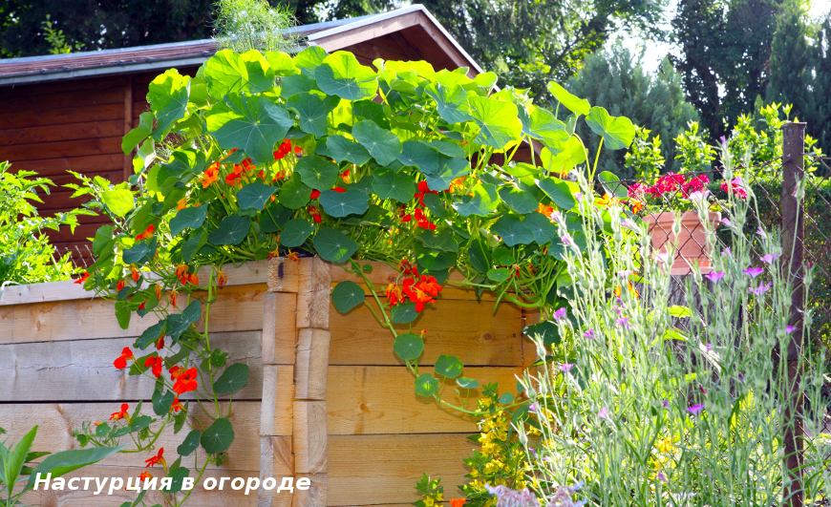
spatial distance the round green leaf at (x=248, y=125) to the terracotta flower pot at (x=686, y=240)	1.5 metres
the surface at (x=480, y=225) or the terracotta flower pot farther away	The terracotta flower pot
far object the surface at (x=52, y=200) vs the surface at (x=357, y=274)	The surface at (x=52, y=200)
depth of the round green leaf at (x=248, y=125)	1.8 metres
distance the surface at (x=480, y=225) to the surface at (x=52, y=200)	2.8 metres
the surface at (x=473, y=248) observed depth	1.8 metres
